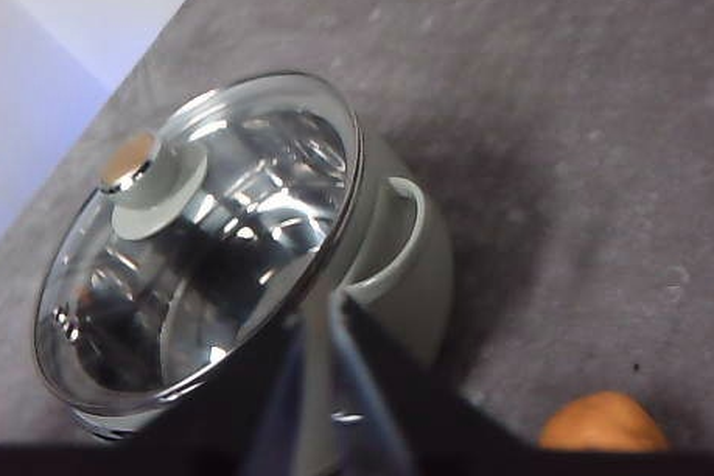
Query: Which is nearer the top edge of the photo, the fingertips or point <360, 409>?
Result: the fingertips
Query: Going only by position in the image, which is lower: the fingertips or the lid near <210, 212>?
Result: the fingertips
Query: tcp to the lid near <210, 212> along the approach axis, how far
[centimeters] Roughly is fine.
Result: 34 cm
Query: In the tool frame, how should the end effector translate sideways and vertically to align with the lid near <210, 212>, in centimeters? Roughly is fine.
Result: 8 cm left; 13 cm down
